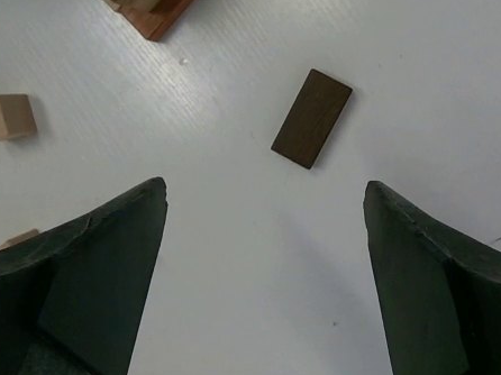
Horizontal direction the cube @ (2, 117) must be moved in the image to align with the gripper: right.
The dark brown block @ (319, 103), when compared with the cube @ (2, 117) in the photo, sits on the right.
